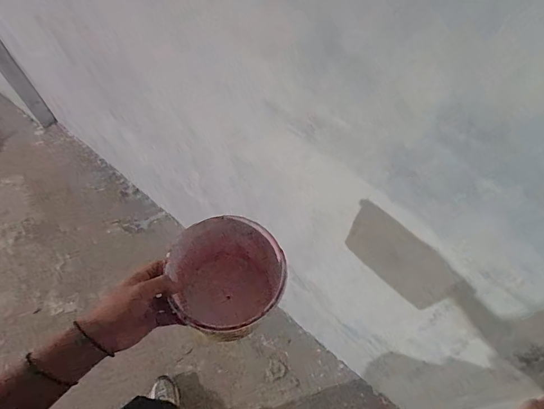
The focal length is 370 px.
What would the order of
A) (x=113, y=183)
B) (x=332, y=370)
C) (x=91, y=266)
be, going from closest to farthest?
(x=332, y=370), (x=91, y=266), (x=113, y=183)

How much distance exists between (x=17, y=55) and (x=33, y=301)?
58.36 inches

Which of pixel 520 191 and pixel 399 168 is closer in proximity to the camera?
pixel 520 191

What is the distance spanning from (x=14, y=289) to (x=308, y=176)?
191.3 cm

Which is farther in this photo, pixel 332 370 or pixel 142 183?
pixel 142 183

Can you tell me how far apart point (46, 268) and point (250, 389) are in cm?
130.9

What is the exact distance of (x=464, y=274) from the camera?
556mm

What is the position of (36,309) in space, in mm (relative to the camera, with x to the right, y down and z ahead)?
(-1180, 523, 1855)

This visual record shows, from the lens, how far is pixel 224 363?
4.966 feet

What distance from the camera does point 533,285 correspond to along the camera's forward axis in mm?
481

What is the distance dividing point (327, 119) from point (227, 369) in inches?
49.18

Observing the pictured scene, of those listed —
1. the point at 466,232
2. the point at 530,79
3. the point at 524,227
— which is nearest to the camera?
the point at 530,79

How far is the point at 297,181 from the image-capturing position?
0.764 meters

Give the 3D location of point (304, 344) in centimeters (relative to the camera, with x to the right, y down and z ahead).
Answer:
(13.3, 56.6, 150.6)

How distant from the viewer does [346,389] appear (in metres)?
1.402

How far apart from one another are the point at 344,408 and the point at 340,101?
1250 mm

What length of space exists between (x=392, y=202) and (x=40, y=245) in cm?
211.0

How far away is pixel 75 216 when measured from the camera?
7.077ft

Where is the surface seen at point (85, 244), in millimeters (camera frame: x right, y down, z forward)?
(-1015, 215, 2019)

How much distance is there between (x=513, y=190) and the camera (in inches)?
16.26

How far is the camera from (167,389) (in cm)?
146.1

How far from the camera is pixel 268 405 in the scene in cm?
140.0

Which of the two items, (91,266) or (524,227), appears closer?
(524,227)
